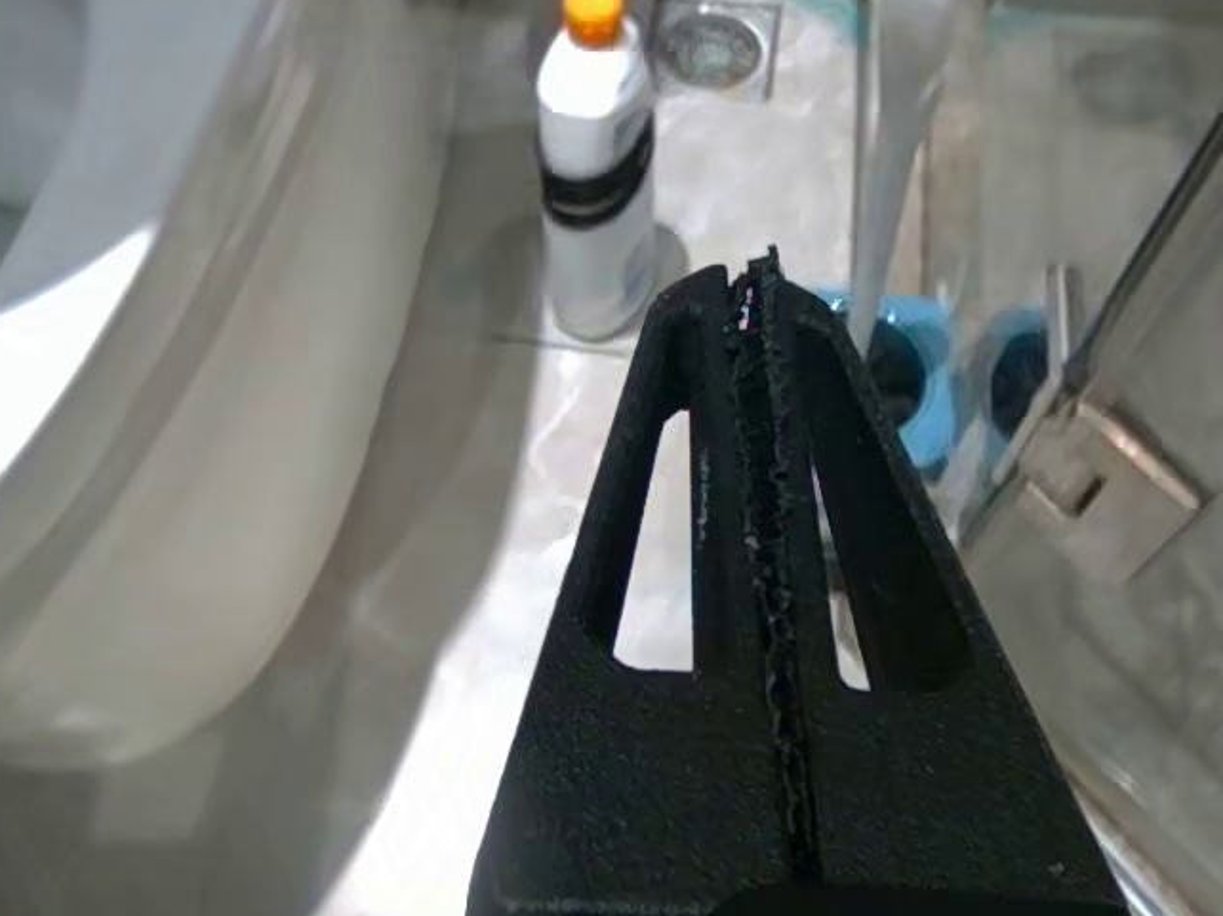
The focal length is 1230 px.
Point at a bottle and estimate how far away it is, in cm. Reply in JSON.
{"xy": [591, 73], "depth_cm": 64.2}
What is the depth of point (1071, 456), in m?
0.447
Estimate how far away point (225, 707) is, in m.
0.718
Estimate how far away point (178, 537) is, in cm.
56.5
